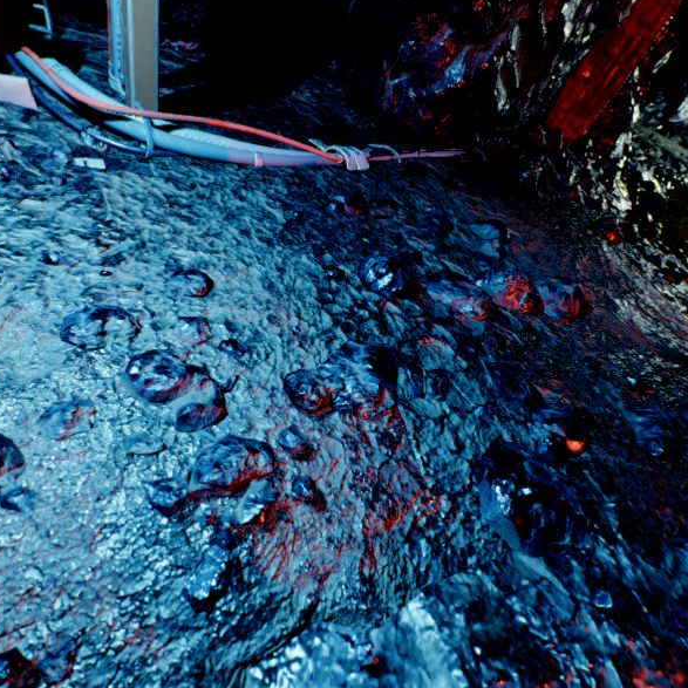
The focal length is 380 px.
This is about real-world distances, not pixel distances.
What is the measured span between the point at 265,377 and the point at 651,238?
4.56 meters

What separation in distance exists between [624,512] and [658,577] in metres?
0.17

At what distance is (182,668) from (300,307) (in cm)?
100

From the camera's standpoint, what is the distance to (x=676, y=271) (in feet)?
9.94

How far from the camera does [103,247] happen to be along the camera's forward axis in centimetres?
123

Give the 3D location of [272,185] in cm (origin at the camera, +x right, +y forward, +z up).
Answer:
(-35, 186, 78)

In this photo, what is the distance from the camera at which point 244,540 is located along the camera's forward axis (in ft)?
2.66

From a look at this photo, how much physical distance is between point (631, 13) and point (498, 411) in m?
5.28

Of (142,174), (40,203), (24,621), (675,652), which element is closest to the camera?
(24,621)

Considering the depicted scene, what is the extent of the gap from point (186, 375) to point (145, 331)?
0.71 ft

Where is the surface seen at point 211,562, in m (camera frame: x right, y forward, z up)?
(-0.27, 0.76, -0.45)

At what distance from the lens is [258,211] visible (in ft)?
5.53

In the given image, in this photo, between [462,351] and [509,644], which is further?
[462,351]

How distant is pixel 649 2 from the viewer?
399cm

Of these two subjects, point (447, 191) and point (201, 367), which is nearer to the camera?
point (201, 367)

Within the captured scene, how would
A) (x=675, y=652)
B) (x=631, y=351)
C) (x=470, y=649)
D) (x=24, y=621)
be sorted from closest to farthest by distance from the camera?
(x=24, y=621) → (x=470, y=649) → (x=675, y=652) → (x=631, y=351)

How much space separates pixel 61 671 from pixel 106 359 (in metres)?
0.64

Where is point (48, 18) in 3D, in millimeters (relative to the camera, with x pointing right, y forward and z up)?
(-1634, 2094, 1801)

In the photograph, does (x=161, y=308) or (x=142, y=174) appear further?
(x=142, y=174)

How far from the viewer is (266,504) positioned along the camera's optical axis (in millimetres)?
821

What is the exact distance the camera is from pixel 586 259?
2.75m

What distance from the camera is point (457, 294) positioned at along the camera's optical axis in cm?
170

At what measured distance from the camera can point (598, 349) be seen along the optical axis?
1.90 m
